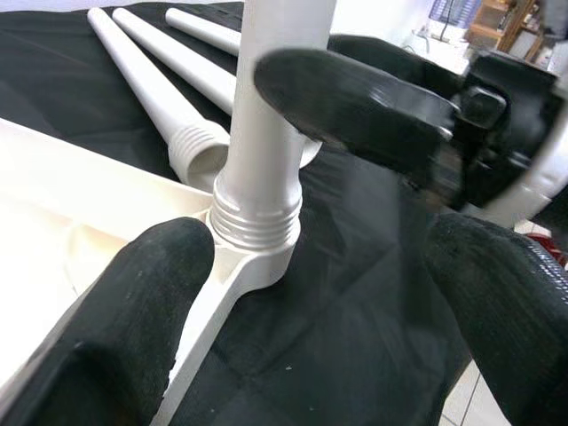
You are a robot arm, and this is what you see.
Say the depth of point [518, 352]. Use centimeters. 7
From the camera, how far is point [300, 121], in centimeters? 13
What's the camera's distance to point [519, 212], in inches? 5
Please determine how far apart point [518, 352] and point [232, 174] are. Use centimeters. 14
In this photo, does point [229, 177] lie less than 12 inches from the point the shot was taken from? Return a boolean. True
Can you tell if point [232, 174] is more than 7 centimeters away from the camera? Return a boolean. True
